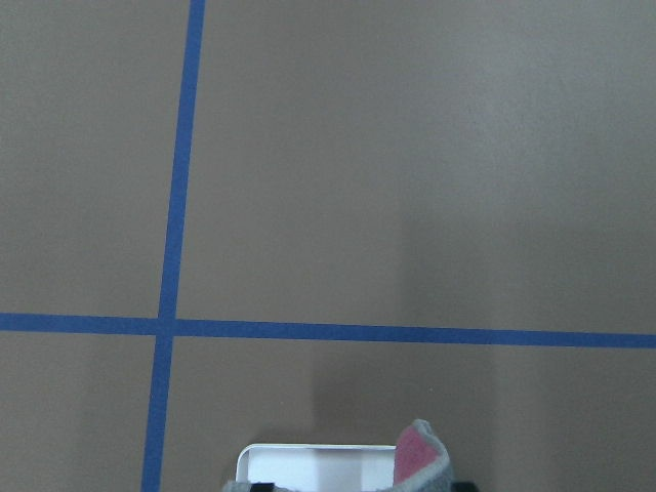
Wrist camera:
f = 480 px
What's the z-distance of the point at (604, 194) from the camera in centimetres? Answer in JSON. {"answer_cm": 36.2}
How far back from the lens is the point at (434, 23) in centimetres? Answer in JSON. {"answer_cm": 36.4}
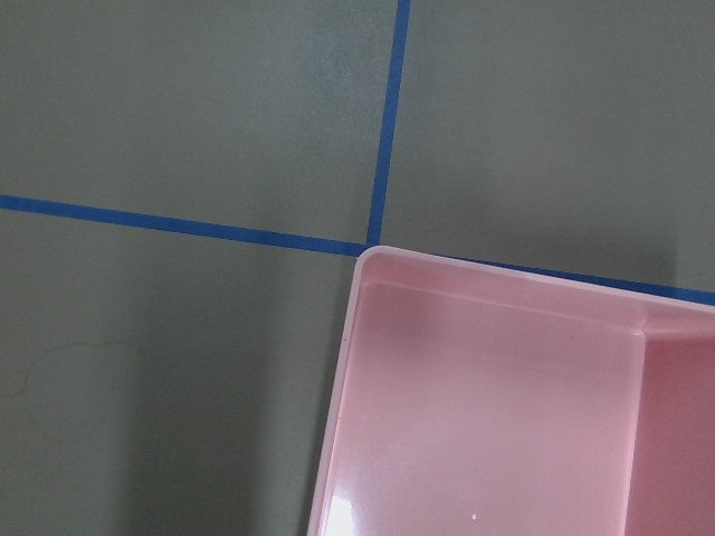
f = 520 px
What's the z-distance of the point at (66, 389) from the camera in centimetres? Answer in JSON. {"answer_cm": 36.7}
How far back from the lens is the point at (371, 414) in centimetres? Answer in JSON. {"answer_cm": 37.5}
